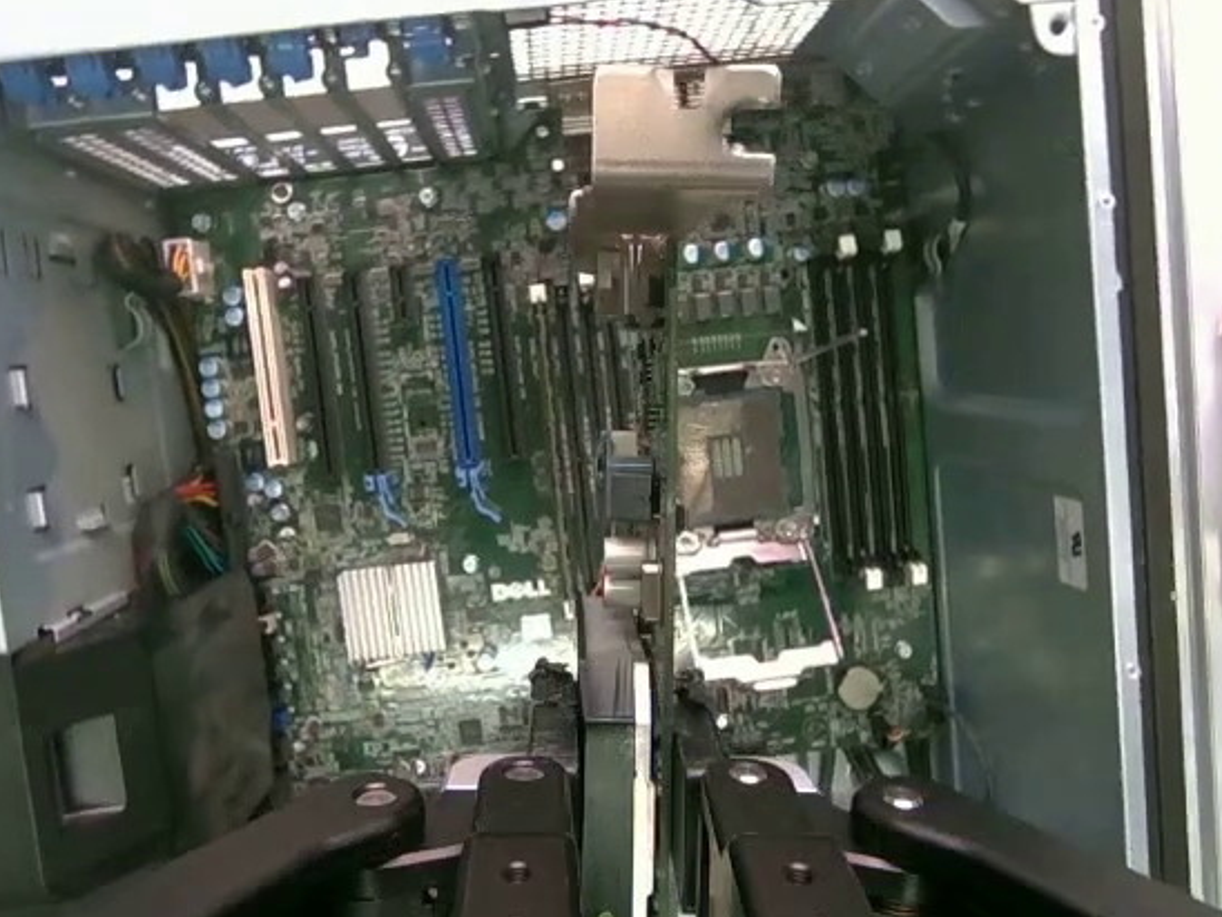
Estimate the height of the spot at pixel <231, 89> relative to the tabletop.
about 124 millimeters
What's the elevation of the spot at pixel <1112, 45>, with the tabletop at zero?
about 169 millimeters
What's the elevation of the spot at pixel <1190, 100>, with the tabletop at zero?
about 0 millimeters
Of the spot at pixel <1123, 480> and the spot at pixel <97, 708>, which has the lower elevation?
the spot at pixel <97, 708>
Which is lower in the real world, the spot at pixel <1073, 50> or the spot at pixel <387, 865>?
the spot at pixel <1073, 50>
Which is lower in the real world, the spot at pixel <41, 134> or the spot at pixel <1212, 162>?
the spot at pixel <1212, 162>
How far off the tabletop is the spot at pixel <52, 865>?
about 158 millimeters
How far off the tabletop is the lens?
about 412 millimeters
